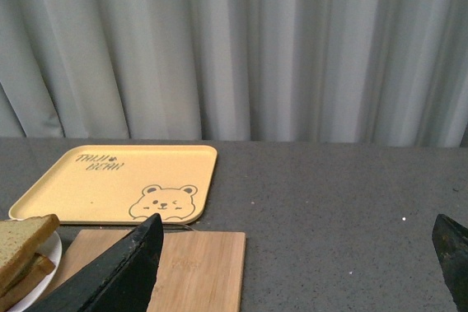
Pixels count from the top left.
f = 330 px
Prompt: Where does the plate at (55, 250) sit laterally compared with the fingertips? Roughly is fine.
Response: Looks like 28 cm to the left.

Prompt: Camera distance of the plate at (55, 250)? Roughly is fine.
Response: Estimated at 42 cm.

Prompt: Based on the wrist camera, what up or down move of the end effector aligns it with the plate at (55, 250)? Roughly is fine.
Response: Estimate: 25 cm down.

